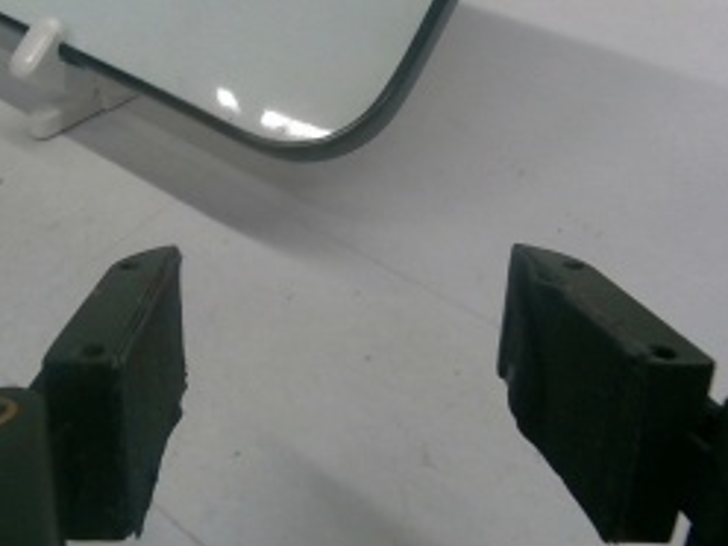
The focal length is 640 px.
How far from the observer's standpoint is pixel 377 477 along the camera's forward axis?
0.474ft

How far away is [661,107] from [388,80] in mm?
156

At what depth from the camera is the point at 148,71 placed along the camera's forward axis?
18.7 cm

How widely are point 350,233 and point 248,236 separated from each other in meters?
0.032

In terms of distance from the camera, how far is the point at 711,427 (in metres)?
0.073

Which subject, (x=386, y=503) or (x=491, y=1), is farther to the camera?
(x=491, y=1)

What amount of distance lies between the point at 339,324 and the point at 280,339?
17 mm

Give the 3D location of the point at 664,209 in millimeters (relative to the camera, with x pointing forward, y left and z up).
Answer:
(227, -100, 21)

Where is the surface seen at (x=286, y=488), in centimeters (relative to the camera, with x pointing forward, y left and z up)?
(13.9, 1.7, -4.7)

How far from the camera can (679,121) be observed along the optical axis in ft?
0.883

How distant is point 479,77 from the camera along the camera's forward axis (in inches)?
10.82

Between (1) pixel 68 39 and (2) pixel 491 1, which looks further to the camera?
(2) pixel 491 1

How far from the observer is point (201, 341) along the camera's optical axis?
0.532 ft

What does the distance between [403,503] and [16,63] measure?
17.5 centimetres

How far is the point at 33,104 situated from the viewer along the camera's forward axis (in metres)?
0.223

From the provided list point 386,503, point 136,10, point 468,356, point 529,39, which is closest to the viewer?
point 386,503

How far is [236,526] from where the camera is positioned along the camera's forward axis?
0.432ft

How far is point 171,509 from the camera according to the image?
5.18 inches

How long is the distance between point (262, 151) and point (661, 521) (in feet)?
0.442

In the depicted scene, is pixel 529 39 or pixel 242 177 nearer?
pixel 242 177

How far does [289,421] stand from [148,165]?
107 mm

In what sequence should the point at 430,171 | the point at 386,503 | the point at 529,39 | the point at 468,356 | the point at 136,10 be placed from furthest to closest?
the point at 529,39
the point at 430,171
the point at 136,10
the point at 468,356
the point at 386,503

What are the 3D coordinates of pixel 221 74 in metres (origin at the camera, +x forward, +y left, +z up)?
(0.181, 0.042, 0.058)
